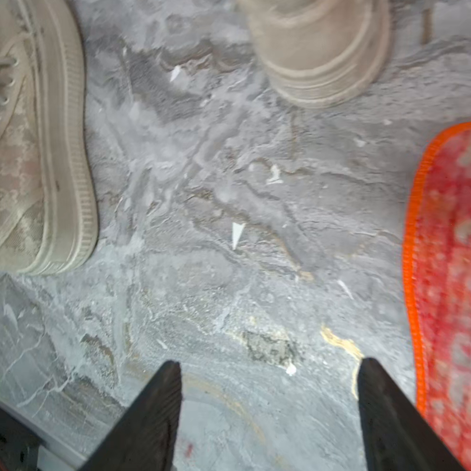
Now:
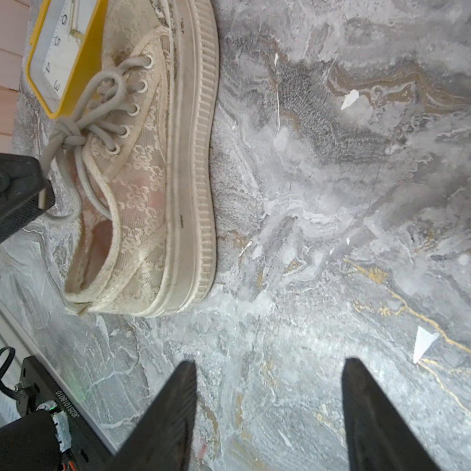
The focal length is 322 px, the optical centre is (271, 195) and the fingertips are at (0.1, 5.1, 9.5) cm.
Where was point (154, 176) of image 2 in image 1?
[26, 149]
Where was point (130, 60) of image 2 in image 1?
out of view
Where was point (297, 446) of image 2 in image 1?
[171, 346]
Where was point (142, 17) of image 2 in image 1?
[8, 27]
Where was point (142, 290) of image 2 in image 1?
[24, 243]
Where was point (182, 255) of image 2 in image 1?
[61, 213]
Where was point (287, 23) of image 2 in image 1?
[129, 23]
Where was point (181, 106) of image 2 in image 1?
[48, 93]
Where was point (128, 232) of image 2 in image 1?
[5, 193]
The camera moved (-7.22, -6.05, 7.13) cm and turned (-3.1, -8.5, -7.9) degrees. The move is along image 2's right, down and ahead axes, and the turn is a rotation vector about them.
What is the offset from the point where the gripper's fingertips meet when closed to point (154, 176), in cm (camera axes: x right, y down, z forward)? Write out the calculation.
Same point in image 1: (26, 149)
Lens distortion: small
Without the rotation = (26, 149) rotated by (3.1, 8.5, 7.9) degrees = (101, 109)
Parallax in y = 109 - 176 = -67 px
Pixels from centre = 109 - 195 = -86 px
Depth = (focal length × move down - pixels from centre × move ahead) / parallax = (322 × (-6.05) - (-86) × 7.13) / (-67) = (-1948.1 - (-613.18)) / (-67) = -1334.92 / (-67) = 19.9 cm
Right of the camera = (x - centre x) × depth / focal length = (154 - 271) × 19.9 / 322 = -7.2 cm
Down from the camera = (y - centre y) × depth / focal length = (176 - 195) × 19.9 / 322 = -1.2 cm
From the fingertips = (right, down, depth) - fingertips = (-7.2, -1.2, 19.9) - (0.1, 5.1, 9.5) = (-7.3, -6.3, 10.4) cm
Between the fingers? no
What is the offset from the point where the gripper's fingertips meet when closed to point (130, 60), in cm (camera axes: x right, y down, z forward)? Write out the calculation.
Same point in image 1: out of view, so can't triangulate
Depth by eye ≈ 21.2 cm
Right of the camera ≈ -9.3 cm
Down from the camera ≈ -8.3 cm
From the fingertips = (right, down, depth) - fingertips = (-9.3, -8.3, 21.2) - (0.1, 5.1, 9.5) = (-9.4, -13.4, 11.7) cm
Between the fingers? no
